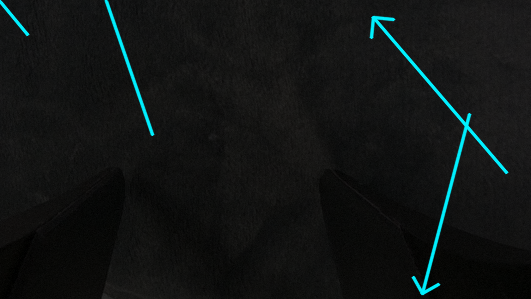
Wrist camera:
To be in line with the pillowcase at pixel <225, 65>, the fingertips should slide 0.004 m to the right.
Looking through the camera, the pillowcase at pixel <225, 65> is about 0.141 m away.
